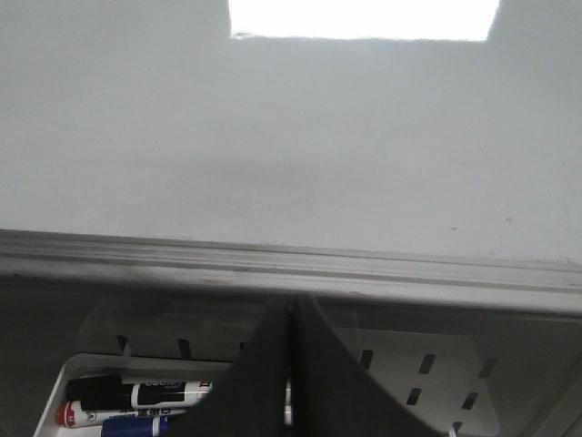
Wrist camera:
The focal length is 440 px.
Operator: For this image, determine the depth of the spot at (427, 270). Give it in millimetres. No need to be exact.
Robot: 198
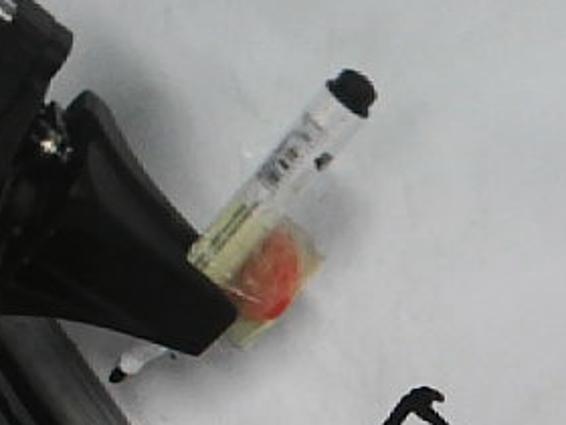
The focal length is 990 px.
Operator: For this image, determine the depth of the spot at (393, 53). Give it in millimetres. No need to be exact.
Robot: 359
